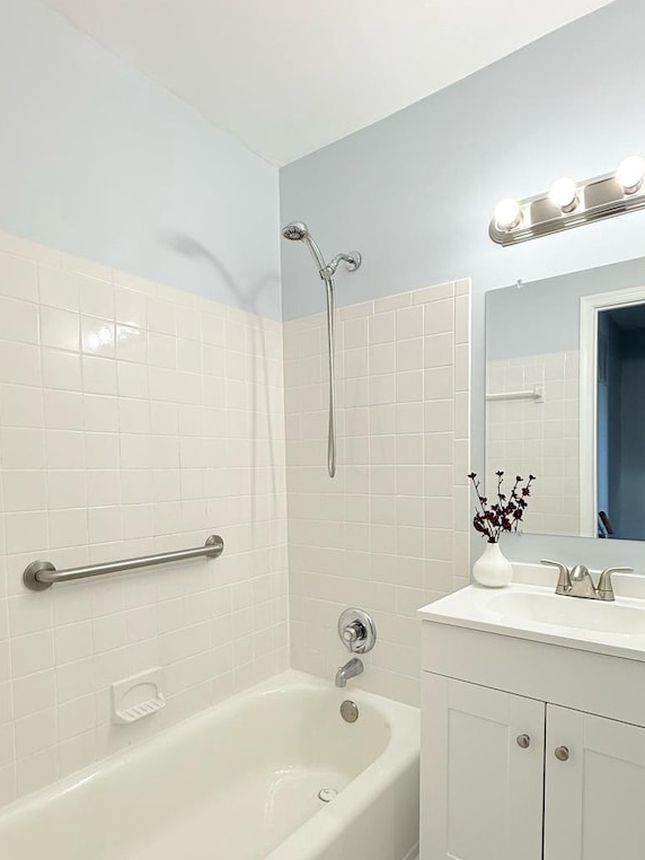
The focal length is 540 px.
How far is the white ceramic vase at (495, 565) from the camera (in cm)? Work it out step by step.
Edges: (492, 543), (492, 589)
Actual size ~ 13.8 cm
Size in the image = 589 - 543 = 46 px
Distance = focal length * actual size / size in the image = 540 * 13.8 / 46 = 162.0 cm
